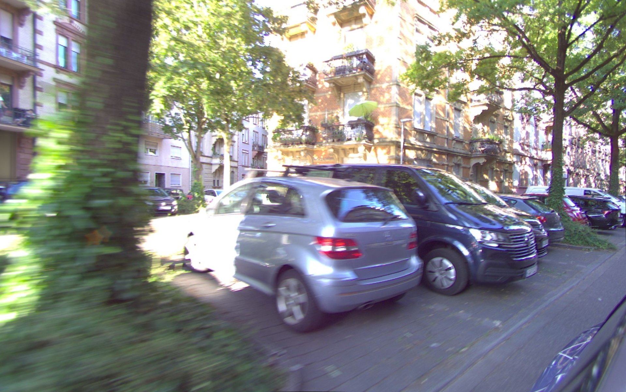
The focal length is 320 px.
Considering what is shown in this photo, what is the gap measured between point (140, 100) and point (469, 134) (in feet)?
75.4

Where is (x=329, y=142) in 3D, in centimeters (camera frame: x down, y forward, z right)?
(-249, 1703, 110)

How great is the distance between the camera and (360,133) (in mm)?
16603

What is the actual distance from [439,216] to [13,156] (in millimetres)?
25436

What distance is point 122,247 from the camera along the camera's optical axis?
19.4 feet

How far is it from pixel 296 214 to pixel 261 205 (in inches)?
30.5

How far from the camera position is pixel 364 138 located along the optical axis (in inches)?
667

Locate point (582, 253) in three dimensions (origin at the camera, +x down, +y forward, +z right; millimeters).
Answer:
(1503, 8223, 6943)

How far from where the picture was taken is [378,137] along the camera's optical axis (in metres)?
16.7

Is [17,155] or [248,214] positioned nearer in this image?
[248,214]

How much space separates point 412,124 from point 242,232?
49.3ft

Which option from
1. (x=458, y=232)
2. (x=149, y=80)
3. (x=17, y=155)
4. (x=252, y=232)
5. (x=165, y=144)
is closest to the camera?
(x=149, y=80)

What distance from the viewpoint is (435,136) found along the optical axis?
18.6 meters

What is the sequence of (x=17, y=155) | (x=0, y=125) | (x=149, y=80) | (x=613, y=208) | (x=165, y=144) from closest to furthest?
1. (x=149, y=80)
2. (x=613, y=208)
3. (x=0, y=125)
4. (x=17, y=155)
5. (x=165, y=144)

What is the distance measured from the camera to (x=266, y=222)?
12.6ft

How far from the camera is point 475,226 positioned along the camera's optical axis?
14.8 ft

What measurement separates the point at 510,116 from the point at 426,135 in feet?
42.4

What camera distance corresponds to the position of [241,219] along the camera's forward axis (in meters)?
4.32

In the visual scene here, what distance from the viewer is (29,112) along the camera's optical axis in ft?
65.3

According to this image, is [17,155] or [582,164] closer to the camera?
[17,155]

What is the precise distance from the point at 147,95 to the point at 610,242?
1201 centimetres

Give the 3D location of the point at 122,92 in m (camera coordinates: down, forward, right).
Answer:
(-0.66, 2.23, -1.29)

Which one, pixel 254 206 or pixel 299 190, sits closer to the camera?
pixel 299 190
